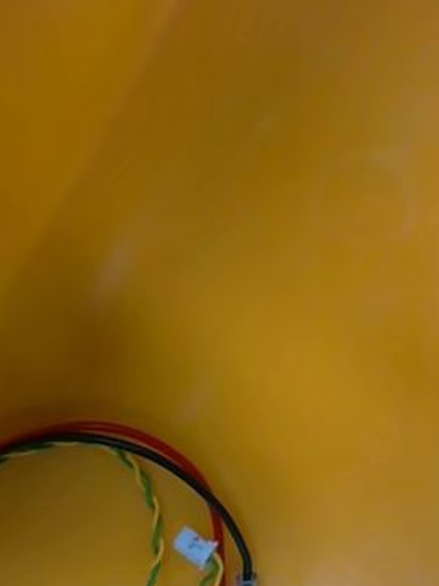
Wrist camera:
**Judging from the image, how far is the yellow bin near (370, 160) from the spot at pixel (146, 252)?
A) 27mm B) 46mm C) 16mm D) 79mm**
B

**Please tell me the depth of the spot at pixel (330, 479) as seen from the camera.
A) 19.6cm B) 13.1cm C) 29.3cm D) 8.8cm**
B

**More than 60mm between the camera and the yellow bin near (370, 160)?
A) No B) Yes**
B

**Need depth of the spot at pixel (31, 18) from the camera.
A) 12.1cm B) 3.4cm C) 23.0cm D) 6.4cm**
A

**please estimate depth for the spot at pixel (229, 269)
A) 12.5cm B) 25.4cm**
A

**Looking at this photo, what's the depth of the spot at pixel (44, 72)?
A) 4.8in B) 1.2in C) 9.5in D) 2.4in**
A

